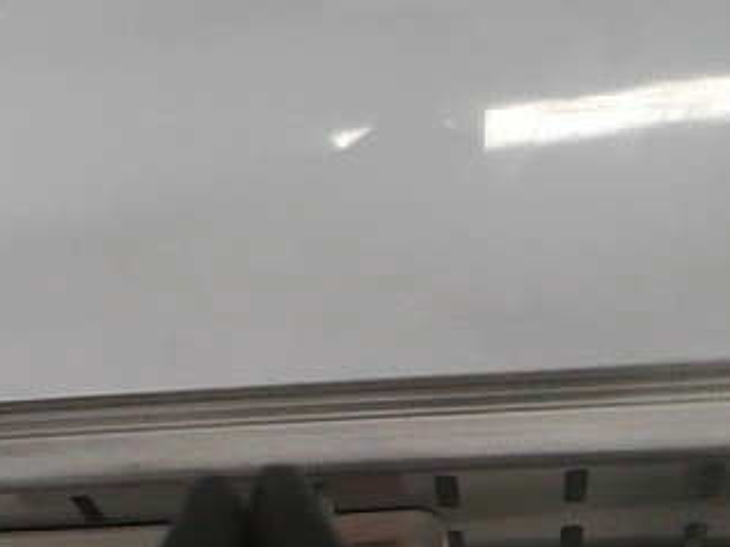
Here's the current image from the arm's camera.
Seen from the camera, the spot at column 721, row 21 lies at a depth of 22 cm.
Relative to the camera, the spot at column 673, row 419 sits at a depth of 23 cm.
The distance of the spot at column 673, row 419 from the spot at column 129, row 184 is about 12 cm.
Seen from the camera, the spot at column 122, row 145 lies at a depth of 23 cm.
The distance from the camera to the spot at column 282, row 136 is 23 cm.
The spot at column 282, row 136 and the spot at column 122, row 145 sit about 3 cm from each other.
